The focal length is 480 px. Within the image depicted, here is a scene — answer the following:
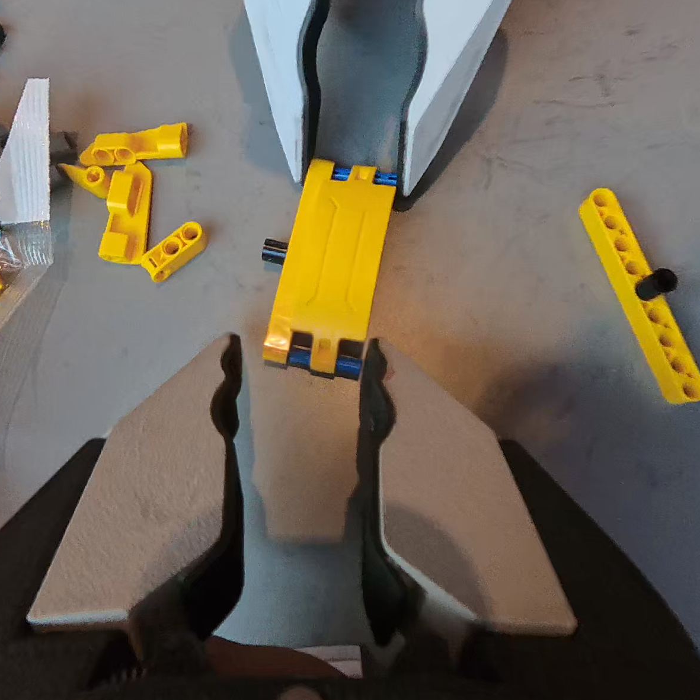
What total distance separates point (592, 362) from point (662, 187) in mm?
65

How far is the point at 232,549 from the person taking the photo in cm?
7.0

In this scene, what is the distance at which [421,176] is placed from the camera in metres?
0.161

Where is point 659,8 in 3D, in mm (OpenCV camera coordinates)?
(108, -119, 191)

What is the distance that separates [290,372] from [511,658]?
0.110 metres

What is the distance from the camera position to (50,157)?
16.7 centimetres

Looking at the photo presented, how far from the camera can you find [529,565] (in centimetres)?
7.1

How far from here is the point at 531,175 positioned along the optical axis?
175mm

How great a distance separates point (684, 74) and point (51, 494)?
0.231m

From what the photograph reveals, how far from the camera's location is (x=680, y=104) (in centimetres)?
18.3

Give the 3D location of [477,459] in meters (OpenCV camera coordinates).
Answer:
(0.023, 0.021, 0.090)

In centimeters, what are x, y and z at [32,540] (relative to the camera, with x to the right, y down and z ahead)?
(-4.9, 3.0, 6.7)

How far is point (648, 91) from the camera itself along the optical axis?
0.184 metres

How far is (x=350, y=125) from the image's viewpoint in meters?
0.178

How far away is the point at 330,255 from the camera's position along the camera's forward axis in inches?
6.02
